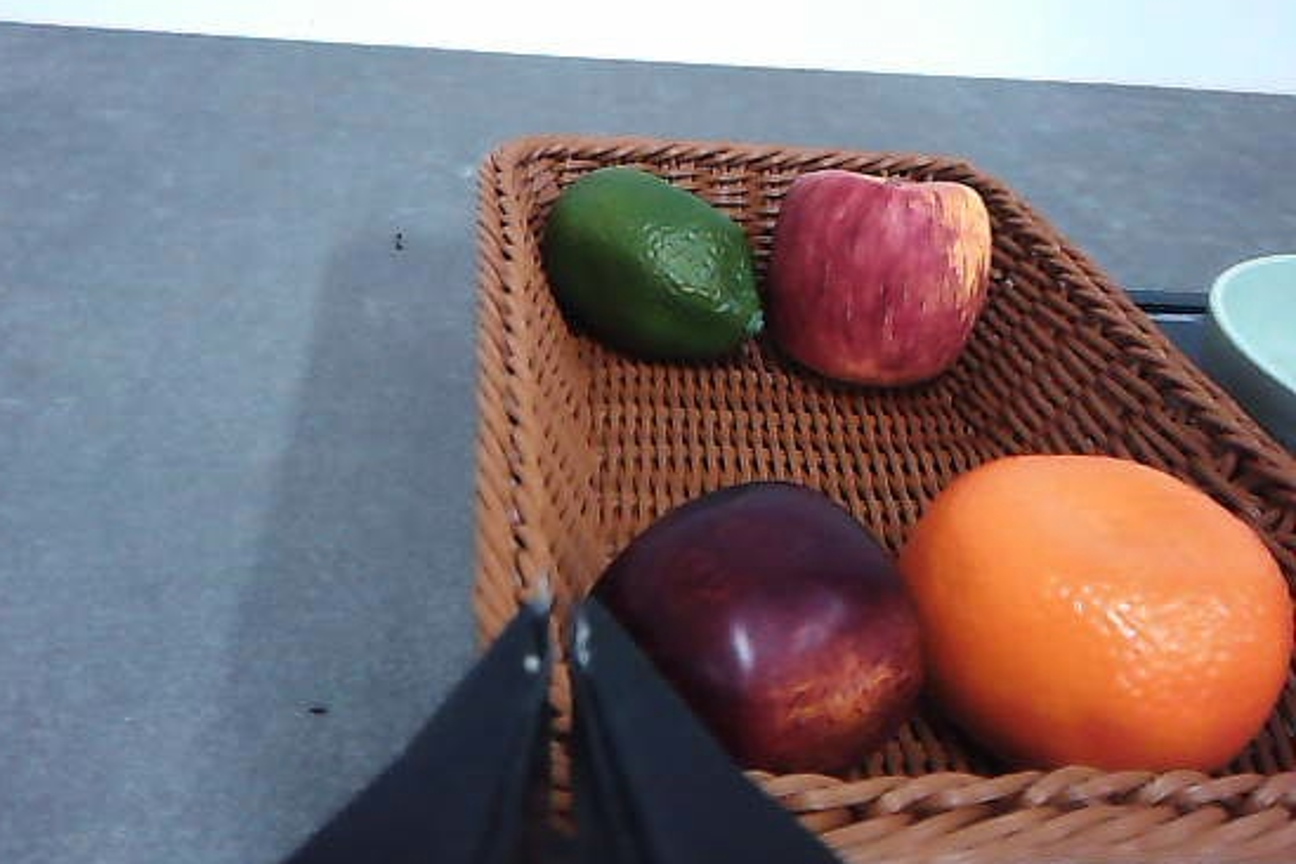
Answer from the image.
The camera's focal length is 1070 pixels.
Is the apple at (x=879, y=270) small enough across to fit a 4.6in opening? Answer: Yep.
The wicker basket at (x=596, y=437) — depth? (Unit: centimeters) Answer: It's 33.4cm away.
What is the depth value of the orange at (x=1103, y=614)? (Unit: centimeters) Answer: I'd estimate 20.8cm.
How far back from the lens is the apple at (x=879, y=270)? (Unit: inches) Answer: It's 13.1in away.
